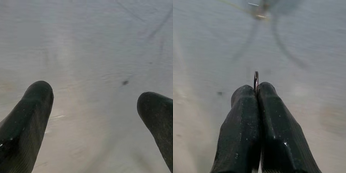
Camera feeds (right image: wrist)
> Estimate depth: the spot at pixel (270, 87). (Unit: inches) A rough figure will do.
About 4 in from the camera.
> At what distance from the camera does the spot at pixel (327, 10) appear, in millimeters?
125 mm, roughly.
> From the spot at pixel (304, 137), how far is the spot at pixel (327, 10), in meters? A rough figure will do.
0.11 m
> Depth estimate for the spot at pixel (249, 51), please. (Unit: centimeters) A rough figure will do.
The spot at pixel (249, 51) sits about 18 cm away.
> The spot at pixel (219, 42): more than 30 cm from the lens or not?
Nope.
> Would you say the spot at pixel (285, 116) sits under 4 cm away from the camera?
Nope.
